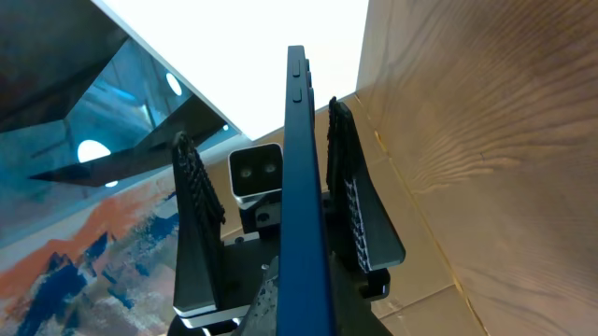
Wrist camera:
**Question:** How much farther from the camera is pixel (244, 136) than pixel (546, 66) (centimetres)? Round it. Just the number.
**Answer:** 64

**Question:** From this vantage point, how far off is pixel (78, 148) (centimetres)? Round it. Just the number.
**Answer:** 67

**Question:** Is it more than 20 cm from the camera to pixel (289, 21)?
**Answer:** yes

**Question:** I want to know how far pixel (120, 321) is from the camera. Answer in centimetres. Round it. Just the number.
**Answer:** 85

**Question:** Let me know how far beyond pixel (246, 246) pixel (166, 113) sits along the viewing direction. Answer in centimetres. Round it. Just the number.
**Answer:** 49

